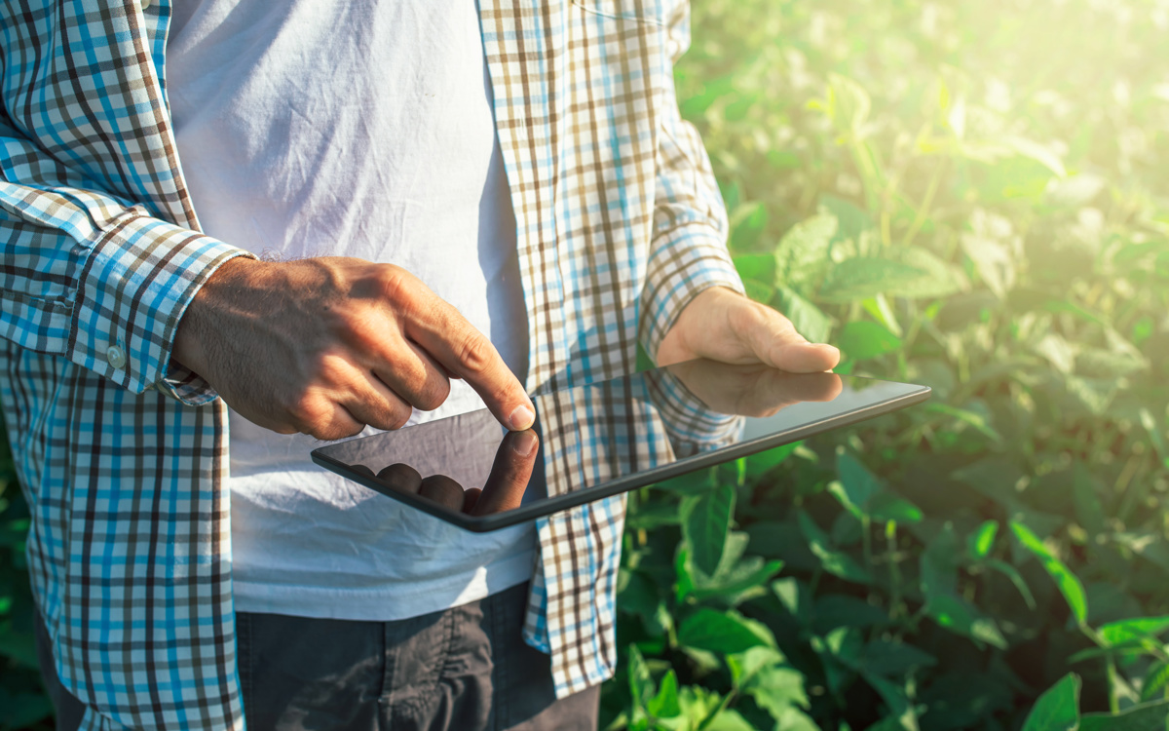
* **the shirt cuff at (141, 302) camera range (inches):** 16.3
